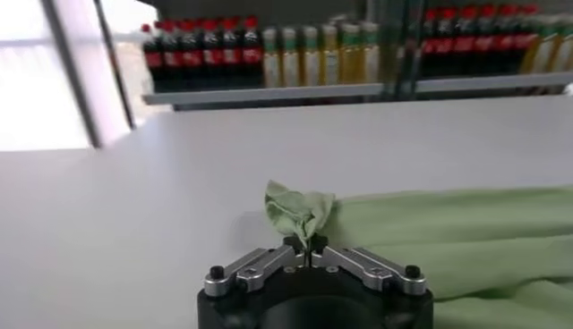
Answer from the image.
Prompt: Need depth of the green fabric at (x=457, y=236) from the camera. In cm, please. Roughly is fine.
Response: 25

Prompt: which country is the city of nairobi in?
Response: kenya

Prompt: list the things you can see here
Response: gripper, green cloth, white surface, shelf, bottles

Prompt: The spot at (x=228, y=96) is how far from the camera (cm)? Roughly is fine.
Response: 109

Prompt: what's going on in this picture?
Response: a robot gripper is pinching a piece of light green cloth over a white surface, with rows of bottles on a shelf behind it.

